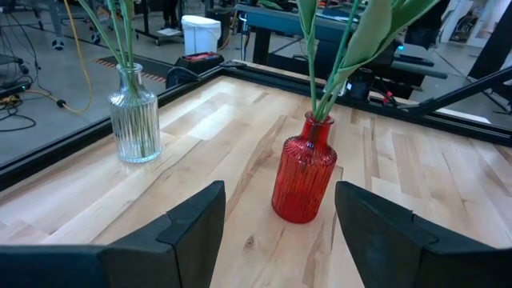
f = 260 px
Query: How far in front of the tool tip does the red vase sit along the gripper's pointing direction, ignoring sideways offset?
[A] 14.7 centimeters [B] 7.5 centimeters [C] 28.8 centimeters
Result: [A]
Query: Would you need to slide right to line up with the red vase?
[A] Yes [B] No
Result: [A]
